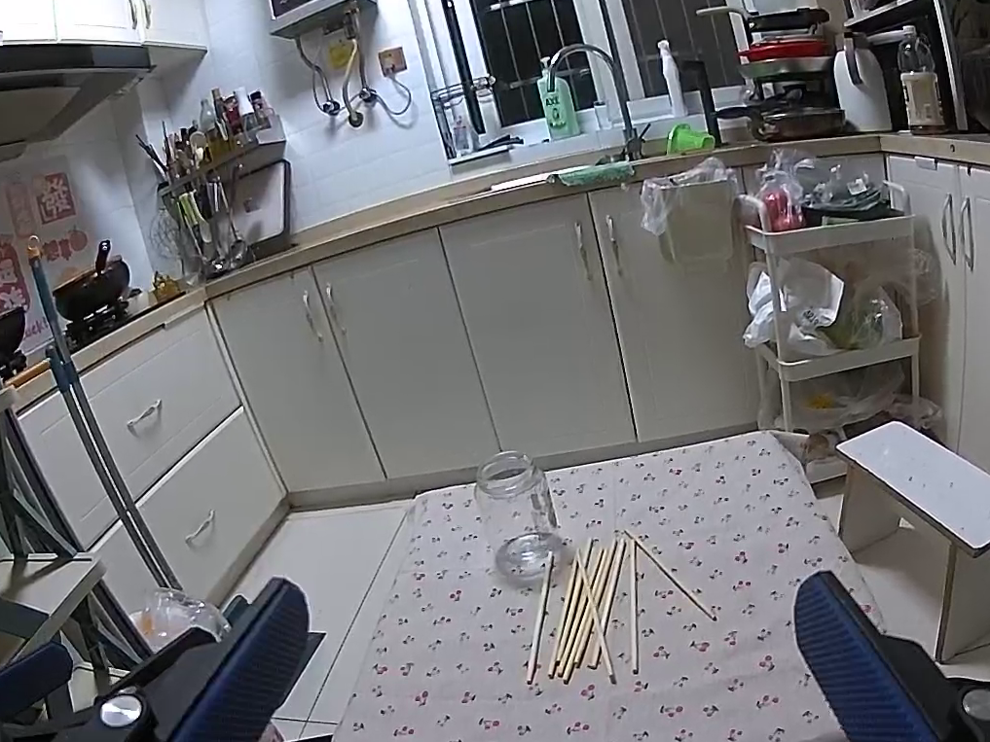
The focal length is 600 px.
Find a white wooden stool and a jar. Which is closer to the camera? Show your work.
White wooden stool: pixel (897, 465), depth ~ 93.0 cm
Jar: pixel (512, 496), depth ~ 64.8 cm
Comparison: 64.8 < 93.0
Closer: jar
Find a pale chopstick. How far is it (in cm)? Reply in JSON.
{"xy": [653, 557], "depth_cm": 64.4}
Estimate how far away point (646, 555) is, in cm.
65.2
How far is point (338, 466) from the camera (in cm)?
175.3
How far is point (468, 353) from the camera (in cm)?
155.3
